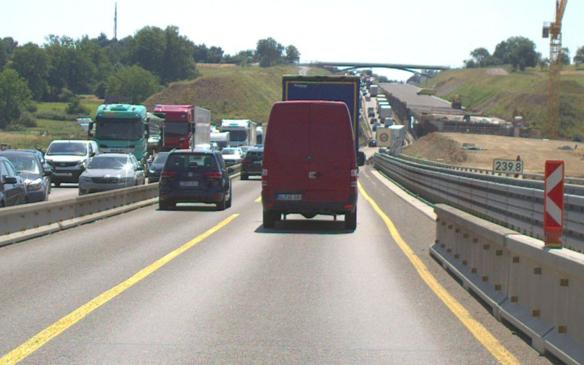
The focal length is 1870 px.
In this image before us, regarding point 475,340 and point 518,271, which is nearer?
point 475,340

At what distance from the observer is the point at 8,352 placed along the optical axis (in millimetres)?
14055

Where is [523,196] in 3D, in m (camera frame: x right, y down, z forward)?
(3.99, 0.23, 32.49)

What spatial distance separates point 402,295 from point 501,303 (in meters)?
2.08

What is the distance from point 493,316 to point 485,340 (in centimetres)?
254

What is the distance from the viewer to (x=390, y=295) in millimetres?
20826

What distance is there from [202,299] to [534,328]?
497cm

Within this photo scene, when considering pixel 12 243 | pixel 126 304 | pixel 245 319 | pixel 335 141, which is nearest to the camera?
pixel 245 319

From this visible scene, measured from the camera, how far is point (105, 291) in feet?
67.2

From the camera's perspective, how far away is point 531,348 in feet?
50.1

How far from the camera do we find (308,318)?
17671 mm

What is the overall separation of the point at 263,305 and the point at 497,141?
15631mm

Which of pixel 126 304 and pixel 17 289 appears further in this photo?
pixel 17 289

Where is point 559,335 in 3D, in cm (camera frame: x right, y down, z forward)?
(207, 118, 1458)

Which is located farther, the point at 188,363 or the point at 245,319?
the point at 245,319

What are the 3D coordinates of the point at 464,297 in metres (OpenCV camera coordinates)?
(1.90, 1.26, 20.68)

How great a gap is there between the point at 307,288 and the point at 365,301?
2.03 meters

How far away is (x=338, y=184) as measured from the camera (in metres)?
37.3

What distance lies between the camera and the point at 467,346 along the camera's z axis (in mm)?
15358

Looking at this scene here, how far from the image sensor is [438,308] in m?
19.1

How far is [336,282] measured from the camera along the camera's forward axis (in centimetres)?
2238

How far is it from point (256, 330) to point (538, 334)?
244 centimetres

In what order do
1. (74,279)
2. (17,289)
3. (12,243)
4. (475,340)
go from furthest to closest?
1. (12,243)
2. (74,279)
3. (17,289)
4. (475,340)
